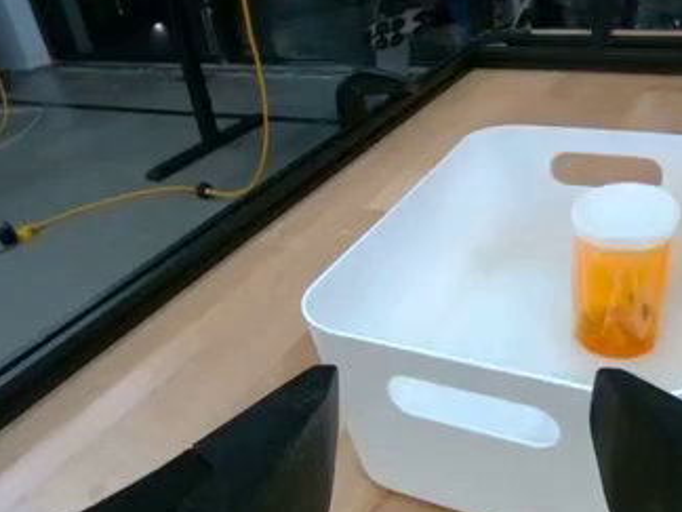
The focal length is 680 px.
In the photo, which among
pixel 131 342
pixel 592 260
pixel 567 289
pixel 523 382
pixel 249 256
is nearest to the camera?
pixel 523 382

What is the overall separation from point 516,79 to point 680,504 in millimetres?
702

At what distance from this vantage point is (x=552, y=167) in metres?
0.370

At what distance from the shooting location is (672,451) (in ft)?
0.244

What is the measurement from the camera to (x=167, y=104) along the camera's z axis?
3.919 metres

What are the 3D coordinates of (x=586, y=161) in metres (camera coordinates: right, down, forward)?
(0.134, -0.052, 0.362)

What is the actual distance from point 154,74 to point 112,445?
177.00 inches

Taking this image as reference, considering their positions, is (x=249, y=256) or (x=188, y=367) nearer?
(x=188, y=367)

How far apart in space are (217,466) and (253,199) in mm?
440

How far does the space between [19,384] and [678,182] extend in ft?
1.122

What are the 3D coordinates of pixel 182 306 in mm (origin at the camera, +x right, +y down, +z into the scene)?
(-94, 31, 417)

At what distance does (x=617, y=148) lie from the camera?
1.105 ft

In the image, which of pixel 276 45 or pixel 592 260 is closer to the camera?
pixel 592 260

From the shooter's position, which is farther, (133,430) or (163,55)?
(163,55)

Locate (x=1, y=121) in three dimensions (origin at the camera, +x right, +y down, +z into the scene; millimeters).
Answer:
(-1921, -762, 4101)

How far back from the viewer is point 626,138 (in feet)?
1.091

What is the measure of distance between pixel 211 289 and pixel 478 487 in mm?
241

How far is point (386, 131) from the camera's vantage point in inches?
24.72

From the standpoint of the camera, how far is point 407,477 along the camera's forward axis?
0.253 meters

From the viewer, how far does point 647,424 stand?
3.18 inches

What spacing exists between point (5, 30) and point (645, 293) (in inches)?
192.20

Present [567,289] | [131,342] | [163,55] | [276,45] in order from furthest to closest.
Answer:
[163,55] → [276,45] → [131,342] → [567,289]

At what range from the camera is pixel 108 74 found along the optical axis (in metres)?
4.720
